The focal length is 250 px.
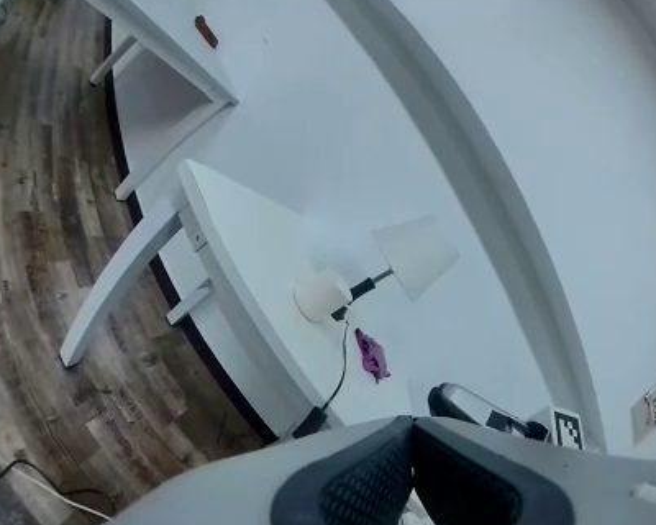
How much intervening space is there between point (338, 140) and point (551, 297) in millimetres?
1046

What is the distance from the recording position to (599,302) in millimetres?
569

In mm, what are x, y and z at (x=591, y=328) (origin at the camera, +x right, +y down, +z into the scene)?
(975, 232, 573)

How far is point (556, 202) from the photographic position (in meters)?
0.625

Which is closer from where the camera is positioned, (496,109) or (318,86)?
(496,109)

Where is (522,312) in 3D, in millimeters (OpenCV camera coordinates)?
(760, 187, 770)

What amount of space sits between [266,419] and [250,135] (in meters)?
1.200

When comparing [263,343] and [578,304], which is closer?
[263,343]

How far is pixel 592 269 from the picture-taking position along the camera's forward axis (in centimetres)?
58.3

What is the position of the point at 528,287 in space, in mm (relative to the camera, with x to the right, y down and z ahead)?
(783, 84, 767)

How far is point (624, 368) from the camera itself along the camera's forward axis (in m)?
0.513

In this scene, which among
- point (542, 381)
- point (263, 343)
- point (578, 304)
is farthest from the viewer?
point (542, 381)

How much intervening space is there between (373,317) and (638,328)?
1213mm

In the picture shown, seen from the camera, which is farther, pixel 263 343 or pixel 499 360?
pixel 499 360

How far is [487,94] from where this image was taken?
0.680 meters

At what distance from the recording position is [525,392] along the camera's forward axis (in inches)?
29.59

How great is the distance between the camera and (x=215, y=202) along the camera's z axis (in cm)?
43.0

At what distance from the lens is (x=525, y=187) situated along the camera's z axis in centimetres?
65.2

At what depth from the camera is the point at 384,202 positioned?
2.973 feet

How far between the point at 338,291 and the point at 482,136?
0.754m

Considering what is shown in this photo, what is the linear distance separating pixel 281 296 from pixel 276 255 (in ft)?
0.393

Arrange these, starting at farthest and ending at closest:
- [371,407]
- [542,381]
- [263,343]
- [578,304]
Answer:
[542,381]
[578,304]
[371,407]
[263,343]

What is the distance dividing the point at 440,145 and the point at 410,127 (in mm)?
135
